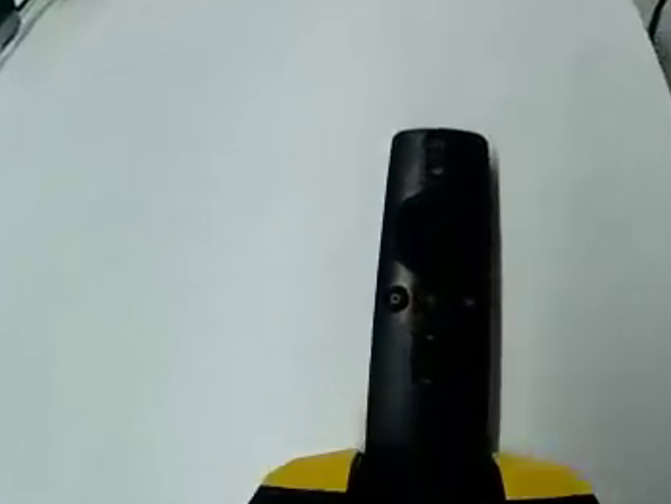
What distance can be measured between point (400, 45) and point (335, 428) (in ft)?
0.58

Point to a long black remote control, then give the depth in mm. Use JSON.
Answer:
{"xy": [427, 335], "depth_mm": 113}

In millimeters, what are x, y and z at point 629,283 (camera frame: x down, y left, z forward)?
(12, -108, 122)

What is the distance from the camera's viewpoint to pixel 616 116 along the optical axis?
147 mm

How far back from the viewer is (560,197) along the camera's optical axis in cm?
14.0

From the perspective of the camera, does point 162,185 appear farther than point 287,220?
Yes

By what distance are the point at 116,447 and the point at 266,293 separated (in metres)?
0.10

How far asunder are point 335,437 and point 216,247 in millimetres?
89

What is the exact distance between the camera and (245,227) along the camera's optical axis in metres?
0.17

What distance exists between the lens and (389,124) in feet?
0.56

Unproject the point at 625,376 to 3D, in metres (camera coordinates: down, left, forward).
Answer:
(0.045, -0.100, 0.112)

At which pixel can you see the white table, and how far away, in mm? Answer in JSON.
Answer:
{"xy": [139, 258], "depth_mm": 176}

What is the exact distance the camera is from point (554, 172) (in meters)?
0.14

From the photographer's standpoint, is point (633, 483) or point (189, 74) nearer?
point (633, 483)

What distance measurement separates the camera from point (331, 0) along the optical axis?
8.37 inches

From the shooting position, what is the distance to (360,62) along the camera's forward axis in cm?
18.7

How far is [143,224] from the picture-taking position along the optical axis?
182mm

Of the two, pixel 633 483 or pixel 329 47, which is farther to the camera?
pixel 329 47

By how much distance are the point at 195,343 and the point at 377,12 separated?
7.53 inches
